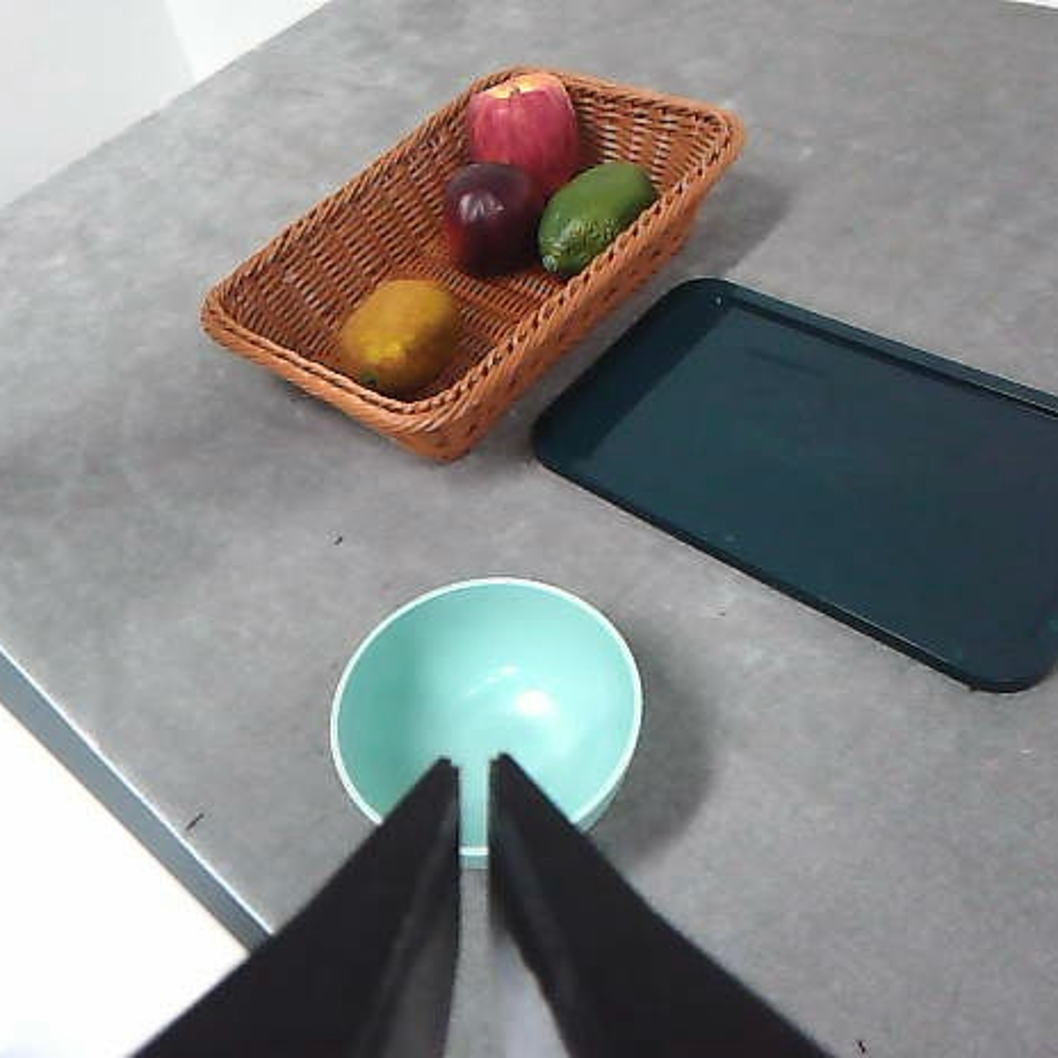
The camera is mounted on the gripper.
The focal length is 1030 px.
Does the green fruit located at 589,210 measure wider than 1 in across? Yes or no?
Yes.
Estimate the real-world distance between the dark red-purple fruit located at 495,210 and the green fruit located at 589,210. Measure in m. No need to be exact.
Approximately 0.05 m.
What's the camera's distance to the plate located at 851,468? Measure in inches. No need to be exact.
Depth: 19 in.
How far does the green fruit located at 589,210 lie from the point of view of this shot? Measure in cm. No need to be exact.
Looks like 57 cm.
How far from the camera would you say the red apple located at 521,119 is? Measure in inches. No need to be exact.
24 in from the camera.
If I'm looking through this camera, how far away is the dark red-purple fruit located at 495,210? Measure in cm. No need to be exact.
Approximately 58 cm.
